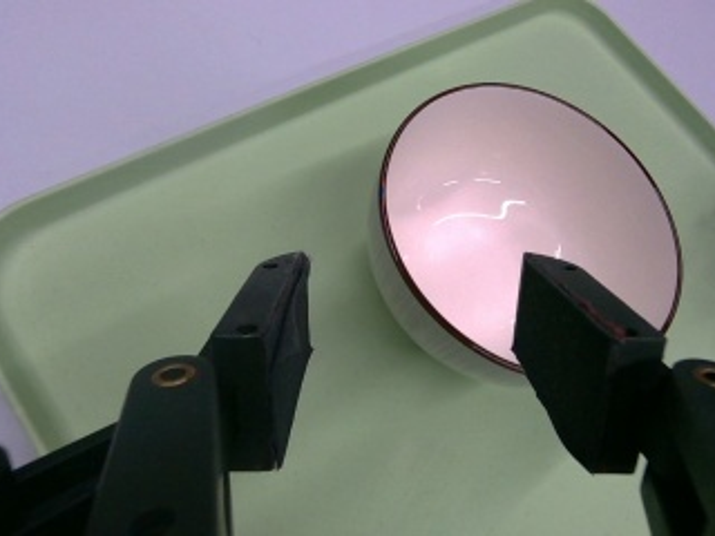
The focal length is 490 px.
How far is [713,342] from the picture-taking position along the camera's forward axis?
249 millimetres

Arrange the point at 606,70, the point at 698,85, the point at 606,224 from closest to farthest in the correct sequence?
the point at 606,224, the point at 606,70, the point at 698,85

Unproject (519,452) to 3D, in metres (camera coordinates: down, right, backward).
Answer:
(0.077, 0.068, -0.201)

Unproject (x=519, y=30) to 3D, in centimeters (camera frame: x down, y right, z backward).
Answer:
(-14.9, 10.2, -30.1)

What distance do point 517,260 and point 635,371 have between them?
0.15 meters

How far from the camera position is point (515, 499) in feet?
0.63

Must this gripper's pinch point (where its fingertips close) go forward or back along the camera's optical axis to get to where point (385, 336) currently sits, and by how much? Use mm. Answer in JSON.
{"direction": "forward", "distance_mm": 92}

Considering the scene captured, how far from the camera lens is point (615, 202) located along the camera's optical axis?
194mm

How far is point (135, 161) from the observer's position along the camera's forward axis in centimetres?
19.8

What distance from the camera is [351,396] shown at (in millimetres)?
192

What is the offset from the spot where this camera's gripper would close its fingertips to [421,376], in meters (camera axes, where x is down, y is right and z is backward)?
(0.038, 0.015, -0.089)

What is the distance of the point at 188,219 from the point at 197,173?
0.076 feet

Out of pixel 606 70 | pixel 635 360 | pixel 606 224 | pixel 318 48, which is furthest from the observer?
pixel 606 70

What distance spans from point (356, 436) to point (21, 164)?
6.80 inches

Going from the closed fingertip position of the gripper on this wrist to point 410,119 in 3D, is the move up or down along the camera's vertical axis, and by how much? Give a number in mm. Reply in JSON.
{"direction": "up", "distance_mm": 59}

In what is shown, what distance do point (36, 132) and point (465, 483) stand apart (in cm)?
22.7

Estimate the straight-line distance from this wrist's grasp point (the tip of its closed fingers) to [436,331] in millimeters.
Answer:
37

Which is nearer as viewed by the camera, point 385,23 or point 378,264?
point 378,264

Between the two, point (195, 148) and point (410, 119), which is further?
point (195, 148)

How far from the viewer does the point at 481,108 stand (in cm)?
19.0

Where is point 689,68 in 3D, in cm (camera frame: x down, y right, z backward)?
(-14.1, 23.4, -33.5)

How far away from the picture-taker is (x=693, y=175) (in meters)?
0.29

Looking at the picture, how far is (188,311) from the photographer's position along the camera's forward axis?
0.19 meters

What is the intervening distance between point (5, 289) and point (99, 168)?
56 millimetres

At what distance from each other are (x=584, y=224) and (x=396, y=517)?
14.1 cm

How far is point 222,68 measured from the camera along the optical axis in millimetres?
239

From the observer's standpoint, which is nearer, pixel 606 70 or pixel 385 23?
pixel 385 23
